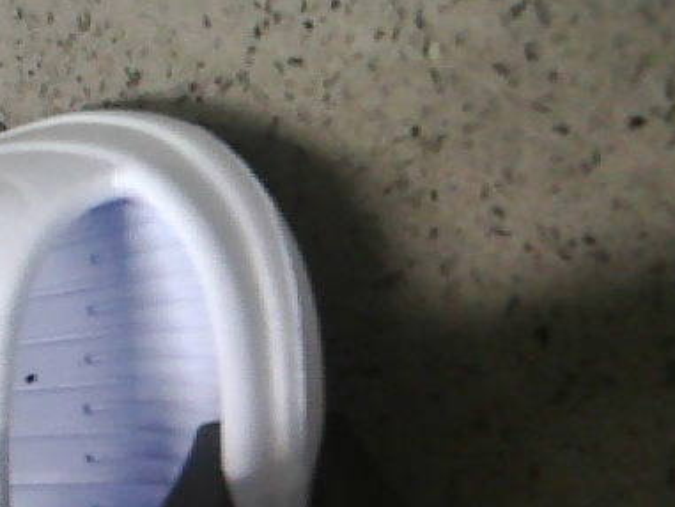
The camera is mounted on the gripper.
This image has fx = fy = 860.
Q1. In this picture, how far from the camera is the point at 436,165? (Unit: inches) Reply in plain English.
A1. The point at 436,165 has a depth from the camera of 4.9 inches.

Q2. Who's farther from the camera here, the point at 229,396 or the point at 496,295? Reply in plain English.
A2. Between the point at 229,396 and the point at 496,295, the more distant from the lens is the point at 496,295.

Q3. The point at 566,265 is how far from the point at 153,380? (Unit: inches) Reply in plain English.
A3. The point at 153,380 and the point at 566,265 are 2.8 inches apart.

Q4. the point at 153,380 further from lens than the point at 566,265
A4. yes

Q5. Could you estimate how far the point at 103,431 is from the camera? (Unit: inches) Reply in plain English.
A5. From where the picture was taken, the point at 103,431 is about 5.9 inches away.

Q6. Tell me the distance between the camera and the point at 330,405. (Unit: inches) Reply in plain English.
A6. The camera sees the point at 330,405 at a depth of 5.3 inches.

